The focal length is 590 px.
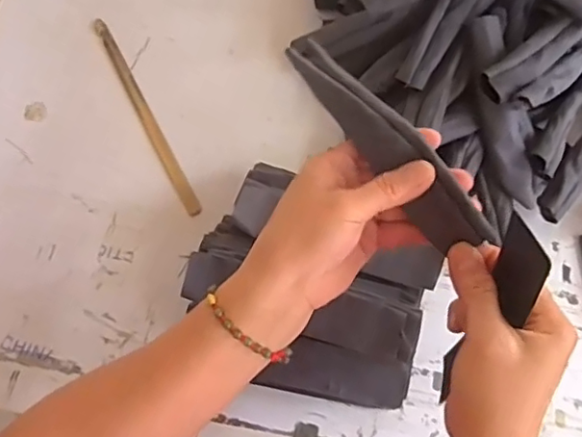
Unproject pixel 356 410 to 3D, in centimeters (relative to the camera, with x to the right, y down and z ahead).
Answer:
(6.0, 17.6, 54.1)

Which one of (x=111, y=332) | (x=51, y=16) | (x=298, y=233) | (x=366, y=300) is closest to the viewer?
(x=298, y=233)

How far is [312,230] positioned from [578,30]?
15.14 inches

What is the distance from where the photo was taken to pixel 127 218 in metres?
0.61

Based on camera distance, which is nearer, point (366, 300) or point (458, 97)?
point (366, 300)

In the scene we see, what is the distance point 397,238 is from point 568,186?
276 mm

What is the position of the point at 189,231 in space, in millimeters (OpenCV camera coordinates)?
(-102, 13, 597)

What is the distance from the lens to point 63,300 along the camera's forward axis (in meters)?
0.57

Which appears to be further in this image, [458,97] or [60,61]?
[60,61]

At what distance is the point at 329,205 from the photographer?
350 mm

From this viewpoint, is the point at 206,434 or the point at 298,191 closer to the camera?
the point at 298,191

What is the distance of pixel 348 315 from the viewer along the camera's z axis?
0.48 m

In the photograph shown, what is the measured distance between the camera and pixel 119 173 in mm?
626

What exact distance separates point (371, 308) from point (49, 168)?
0.37 meters

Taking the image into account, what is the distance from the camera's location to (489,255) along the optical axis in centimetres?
36.0

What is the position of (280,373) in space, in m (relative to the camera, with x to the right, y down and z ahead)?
(-0.009, 0.131, 0.498)

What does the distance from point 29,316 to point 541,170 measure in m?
0.51

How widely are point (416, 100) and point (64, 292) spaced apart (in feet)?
1.27

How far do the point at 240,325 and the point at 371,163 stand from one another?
13.4 cm

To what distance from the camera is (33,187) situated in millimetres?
613

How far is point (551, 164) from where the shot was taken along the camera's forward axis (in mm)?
567

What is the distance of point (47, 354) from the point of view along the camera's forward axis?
1.800 feet

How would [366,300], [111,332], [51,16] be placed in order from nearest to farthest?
1. [366,300]
2. [111,332]
3. [51,16]
